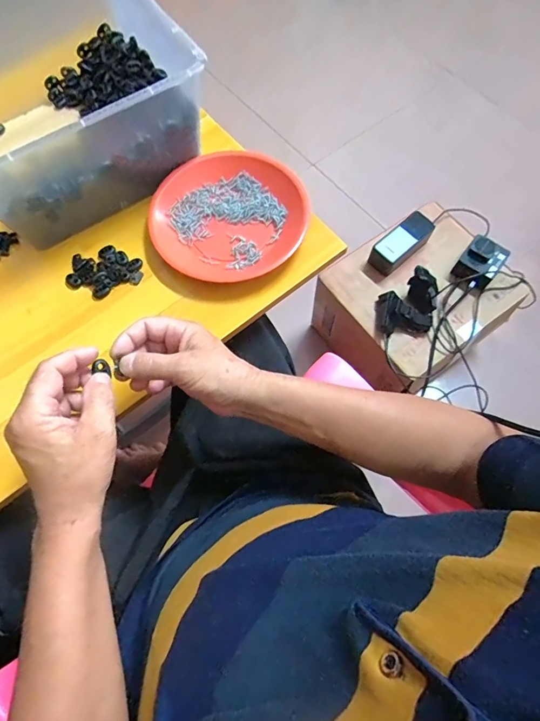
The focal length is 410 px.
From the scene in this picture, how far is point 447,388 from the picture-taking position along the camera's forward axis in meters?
0.868

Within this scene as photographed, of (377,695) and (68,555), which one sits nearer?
(377,695)

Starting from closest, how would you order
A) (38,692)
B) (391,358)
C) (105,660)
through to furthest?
(38,692) < (105,660) < (391,358)

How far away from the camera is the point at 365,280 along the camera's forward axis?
0.803 m

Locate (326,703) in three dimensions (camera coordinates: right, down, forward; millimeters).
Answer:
(30, 182, 216)

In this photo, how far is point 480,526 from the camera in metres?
0.272

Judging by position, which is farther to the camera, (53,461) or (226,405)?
(226,405)

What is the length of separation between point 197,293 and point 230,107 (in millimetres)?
1159

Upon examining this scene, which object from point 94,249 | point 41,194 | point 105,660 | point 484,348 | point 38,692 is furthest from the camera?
point 484,348

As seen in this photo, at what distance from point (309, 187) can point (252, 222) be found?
779 millimetres

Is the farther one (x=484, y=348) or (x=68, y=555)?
(x=484, y=348)

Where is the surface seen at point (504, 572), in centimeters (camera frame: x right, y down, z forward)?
(12.3, 11.1, 21.3)

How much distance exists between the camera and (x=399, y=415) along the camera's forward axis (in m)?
0.377

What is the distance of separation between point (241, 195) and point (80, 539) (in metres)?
0.431

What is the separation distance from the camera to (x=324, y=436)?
38.5cm

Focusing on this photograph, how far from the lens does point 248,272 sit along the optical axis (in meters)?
0.494

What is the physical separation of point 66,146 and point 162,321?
37.8 centimetres

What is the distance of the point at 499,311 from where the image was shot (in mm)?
791

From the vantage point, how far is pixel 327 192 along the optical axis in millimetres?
1165

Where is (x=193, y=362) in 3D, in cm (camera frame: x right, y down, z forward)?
(-6.6, 0.2, 35.2)

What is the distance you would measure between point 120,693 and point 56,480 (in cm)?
17.4

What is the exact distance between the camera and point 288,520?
0.382 meters

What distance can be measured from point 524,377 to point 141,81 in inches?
40.26
